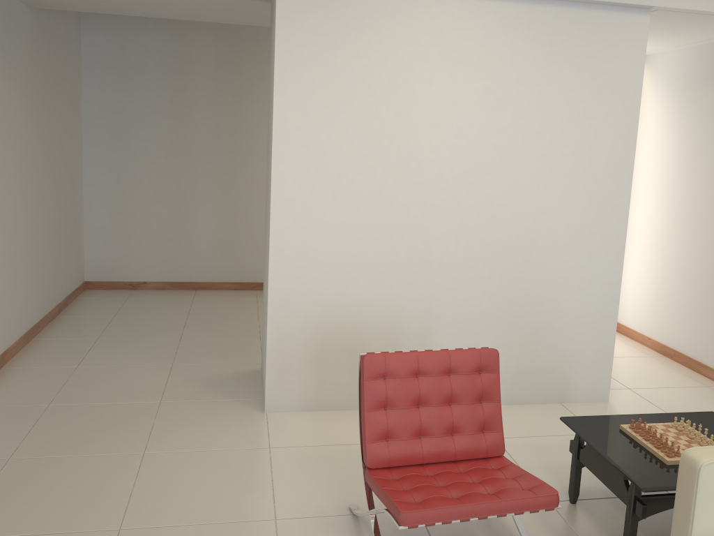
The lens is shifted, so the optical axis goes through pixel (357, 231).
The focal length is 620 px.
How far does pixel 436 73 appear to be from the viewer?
12.9 feet

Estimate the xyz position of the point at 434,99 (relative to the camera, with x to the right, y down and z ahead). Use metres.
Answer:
(0.50, -0.85, 3.96)

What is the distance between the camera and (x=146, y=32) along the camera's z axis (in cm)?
679

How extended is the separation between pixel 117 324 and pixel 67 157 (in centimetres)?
181

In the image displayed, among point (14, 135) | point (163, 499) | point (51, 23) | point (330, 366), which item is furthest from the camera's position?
point (51, 23)

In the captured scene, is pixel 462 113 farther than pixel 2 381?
No

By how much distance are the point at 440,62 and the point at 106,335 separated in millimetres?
3737

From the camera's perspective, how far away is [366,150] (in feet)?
12.9

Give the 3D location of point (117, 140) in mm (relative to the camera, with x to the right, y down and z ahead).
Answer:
(-2675, -1014, 6895)

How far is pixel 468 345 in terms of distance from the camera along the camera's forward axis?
167 inches

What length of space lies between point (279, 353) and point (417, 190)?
54.8 inches

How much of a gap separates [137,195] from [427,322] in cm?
424

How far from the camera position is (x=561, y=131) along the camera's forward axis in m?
4.15

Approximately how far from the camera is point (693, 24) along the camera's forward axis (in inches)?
179

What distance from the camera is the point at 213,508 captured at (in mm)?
2982

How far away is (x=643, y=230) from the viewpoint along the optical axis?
5992mm

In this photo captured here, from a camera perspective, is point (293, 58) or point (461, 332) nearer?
point (293, 58)

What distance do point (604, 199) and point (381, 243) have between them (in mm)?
1604

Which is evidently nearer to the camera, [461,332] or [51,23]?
[461,332]

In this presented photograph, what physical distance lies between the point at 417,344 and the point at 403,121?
4.90 feet

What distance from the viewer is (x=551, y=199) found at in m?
4.21

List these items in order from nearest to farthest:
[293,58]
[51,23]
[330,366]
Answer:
[293,58], [330,366], [51,23]

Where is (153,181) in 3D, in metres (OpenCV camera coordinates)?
(-2.31, -0.57, 7.02)
